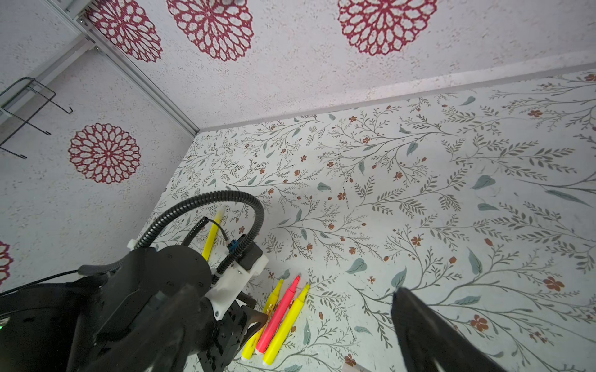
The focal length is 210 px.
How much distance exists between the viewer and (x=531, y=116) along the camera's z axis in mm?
335

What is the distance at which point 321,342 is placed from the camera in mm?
303

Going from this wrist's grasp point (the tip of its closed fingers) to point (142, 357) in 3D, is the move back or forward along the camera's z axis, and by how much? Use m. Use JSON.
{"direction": "back", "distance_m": 0.032}

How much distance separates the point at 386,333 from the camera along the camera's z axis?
0.277 meters

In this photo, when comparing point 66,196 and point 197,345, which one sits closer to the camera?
point 197,345

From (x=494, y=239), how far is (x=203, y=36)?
69.0 cm

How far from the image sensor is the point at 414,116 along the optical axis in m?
0.427

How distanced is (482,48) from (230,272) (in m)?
0.562

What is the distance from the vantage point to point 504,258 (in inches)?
10.44

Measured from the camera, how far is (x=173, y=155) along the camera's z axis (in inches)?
31.75

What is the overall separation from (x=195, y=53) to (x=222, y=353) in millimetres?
638

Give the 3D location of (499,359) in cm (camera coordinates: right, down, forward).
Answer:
(22.2, 18.3, 22.7)

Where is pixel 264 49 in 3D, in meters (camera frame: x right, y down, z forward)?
(-0.077, -0.299, 0.507)

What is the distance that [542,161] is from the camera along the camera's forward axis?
0.298 m

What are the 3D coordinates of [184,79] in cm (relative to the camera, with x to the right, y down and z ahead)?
(-35.3, -29.9, 65.8)

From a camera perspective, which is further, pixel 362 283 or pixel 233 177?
pixel 233 177

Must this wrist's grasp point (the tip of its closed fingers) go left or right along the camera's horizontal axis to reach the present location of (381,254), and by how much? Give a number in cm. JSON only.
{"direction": "right", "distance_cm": 13.5}

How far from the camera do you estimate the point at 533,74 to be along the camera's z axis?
374 millimetres

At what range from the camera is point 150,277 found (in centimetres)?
17.0

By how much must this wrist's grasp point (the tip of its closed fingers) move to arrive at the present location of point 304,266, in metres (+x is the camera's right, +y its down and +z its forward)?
(0.017, 0.092, 0.275)

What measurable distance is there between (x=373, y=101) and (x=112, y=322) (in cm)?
55.5

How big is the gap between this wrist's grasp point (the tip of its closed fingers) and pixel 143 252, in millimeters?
157

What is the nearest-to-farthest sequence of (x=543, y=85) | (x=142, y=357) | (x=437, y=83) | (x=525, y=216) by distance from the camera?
(x=142, y=357), (x=525, y=216), (x=543, y=85), (x=437, y=83)

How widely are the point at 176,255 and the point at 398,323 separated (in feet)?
0.639

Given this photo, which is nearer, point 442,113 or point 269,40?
point 442,113

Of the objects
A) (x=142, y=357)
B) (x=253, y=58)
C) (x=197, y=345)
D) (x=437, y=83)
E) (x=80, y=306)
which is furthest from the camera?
(x=253, y=58)

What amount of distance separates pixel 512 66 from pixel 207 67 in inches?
27.66
